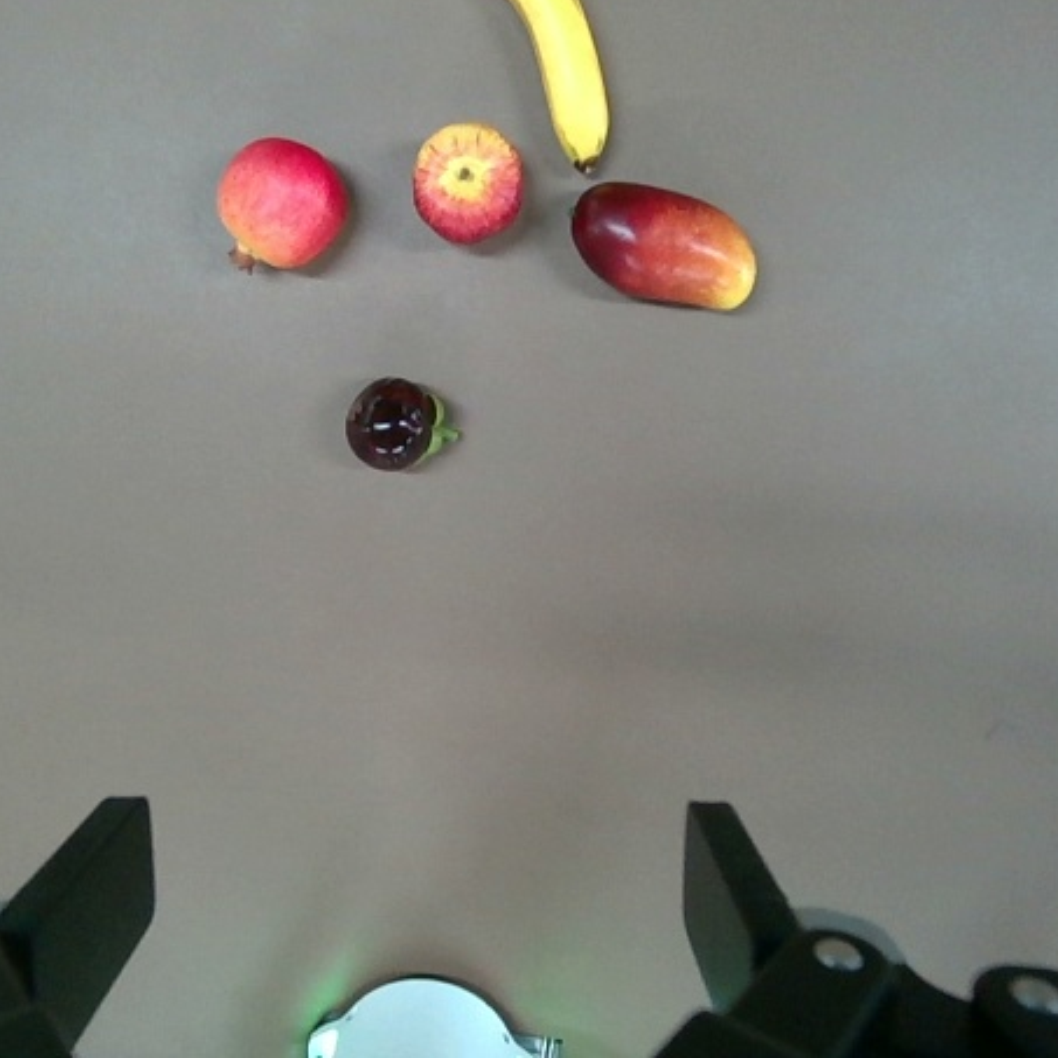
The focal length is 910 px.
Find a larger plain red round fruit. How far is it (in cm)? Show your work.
Pixel: (283, 199)
Opposite edges: (282, 138), (282, 267)
Size in the image = 267 − 138 = 129 px
Actual size ≈ 7.7 cm
Distance = focal length × actual size / size in the image = 910 × 7.7 / 129 = 54.3 cm
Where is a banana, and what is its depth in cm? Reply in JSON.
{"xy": [568, 75], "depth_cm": 56.2}
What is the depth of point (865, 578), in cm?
64.1
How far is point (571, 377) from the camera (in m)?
0.627
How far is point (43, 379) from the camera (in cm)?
64.9
